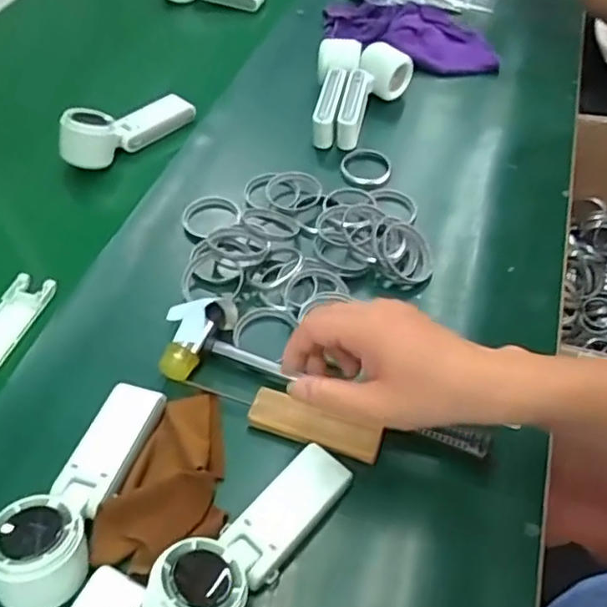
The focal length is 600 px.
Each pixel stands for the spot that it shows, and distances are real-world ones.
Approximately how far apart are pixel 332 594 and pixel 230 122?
54.6 centimetres

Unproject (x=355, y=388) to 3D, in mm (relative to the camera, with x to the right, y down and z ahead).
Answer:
(33, 54, 384)

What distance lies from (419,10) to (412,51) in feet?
0.272

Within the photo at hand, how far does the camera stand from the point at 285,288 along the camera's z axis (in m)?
0.555

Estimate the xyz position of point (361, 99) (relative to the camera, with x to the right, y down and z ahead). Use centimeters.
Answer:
(6.9, -24.0, 70.3)

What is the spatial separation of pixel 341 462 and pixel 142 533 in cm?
14.8

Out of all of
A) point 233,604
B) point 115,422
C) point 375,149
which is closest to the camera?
point 233,604

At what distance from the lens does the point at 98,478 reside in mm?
430

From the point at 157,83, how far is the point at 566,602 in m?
0.972

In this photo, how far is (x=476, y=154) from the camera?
0.693 metres

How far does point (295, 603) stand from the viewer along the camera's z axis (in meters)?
0.398

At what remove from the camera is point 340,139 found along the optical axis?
0.691m

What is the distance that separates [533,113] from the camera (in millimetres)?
741

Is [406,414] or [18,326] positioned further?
[18,326]

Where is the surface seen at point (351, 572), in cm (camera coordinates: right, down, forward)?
(3.2, 18.2, 40.8)

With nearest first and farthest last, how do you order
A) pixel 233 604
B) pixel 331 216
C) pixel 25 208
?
pixel 233 604 → pixel 331 216 → pixel 25 208

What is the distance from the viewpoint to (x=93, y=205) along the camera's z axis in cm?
71.3

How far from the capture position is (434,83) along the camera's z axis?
78.0 centimetres

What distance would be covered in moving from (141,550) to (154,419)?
10.0 centimetres

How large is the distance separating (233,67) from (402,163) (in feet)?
1.489

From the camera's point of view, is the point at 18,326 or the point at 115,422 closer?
the point at 115,422

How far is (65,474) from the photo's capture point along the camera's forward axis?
1.414ft

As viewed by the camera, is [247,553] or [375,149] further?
[375,149]
